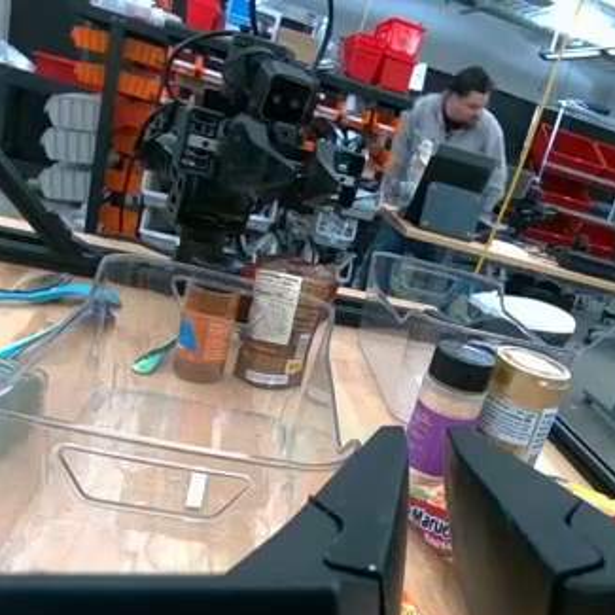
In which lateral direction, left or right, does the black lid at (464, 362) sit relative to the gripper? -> Right.
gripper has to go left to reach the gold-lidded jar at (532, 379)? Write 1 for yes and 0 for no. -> 0
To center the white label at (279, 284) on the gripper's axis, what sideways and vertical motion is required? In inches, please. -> Left 3.3 in / down 3.2 in.
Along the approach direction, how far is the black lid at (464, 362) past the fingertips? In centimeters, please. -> About 29.4 cm.
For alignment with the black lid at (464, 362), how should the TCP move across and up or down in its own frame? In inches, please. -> Right 2.3 in / down 4.1 in.
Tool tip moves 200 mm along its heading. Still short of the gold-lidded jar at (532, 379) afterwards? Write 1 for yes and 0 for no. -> 1
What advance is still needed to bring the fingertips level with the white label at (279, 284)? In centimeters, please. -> About 41.2 cm.
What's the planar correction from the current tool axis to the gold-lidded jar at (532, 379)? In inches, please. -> Right 4.3 in / down 4.8 in.
